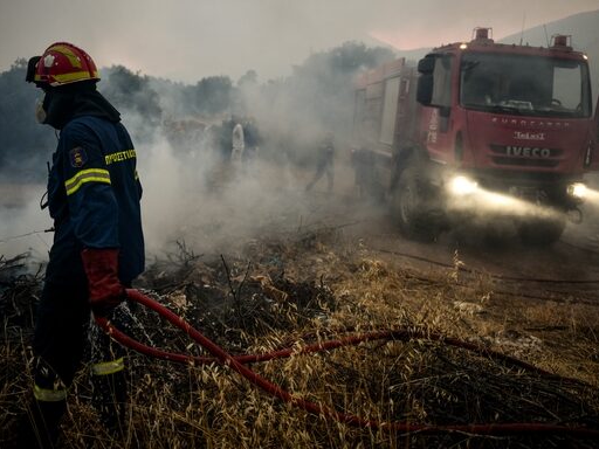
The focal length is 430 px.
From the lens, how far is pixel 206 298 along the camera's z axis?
397cm

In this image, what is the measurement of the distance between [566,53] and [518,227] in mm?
2904

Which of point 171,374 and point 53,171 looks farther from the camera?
point 171,374

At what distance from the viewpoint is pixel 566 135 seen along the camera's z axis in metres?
6.40

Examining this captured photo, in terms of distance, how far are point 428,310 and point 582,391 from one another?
1.05 m

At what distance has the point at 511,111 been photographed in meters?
6.31

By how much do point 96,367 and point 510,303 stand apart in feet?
14.5

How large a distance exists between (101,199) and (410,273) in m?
4.47

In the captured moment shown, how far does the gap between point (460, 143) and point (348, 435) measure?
5427 millimetres

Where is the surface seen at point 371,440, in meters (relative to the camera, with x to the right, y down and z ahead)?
(0.32, 0.95, 1.89)

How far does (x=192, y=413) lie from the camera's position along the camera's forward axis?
2327 millimetres

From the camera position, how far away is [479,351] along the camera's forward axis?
8.61ft

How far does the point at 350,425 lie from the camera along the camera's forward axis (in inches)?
78.2

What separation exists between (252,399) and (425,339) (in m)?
1.06

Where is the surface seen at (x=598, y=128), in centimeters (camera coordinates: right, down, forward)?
(462, -149, 667)

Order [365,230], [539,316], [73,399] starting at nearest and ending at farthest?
[73,399] → [539,316] → [365,230]

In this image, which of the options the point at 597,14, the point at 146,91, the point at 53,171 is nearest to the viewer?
the point at 53,171

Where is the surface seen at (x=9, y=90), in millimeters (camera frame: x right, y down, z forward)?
(-9053, -4188, 13387)

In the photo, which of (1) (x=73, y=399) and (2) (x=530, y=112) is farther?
(2) (x=530, y=112)

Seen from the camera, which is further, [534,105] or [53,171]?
[534,105]

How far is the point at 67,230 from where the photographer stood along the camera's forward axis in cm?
219

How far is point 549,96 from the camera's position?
6623 millimetres

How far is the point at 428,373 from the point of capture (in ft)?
8.24
